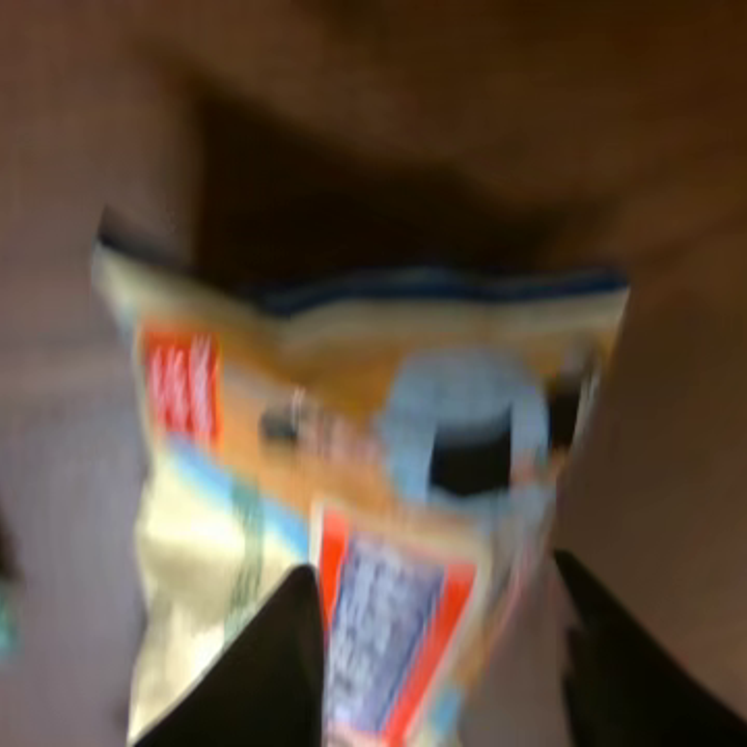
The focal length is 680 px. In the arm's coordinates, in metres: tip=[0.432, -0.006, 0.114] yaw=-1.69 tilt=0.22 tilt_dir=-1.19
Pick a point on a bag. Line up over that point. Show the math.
Bag: at (362, 478)
Where the gripper would land: (376, 482)
Error right in the picture ~ -0.003 m
Error up in the picture ~ 0.001 m
Picture right, in the arm's axes = (cos(yaw), sin(yaw)) = (cos(-1.69), sin(-1.69)) = (-0.119, -0.993)
Picture up, in the arm's axes = (-sin(yaw), cos(yaw)) = (0.993, -0.119)
Move = error right * picture right + error up * picture up = -0.003 * (-0.119, -0.993) + 0.001 * (0.993, -0.119) = (0.001, 0.003) m
Goal = tip + move = (0.432, -0.006) + (0.001, 0.003) = (0.433, -0.003) m
Distance to move = sqrt(0.001**2 + 0.003**2) = 0.003 m
Lined up before moving (within 0.02 m)? 0.003 < 0.02, so yes
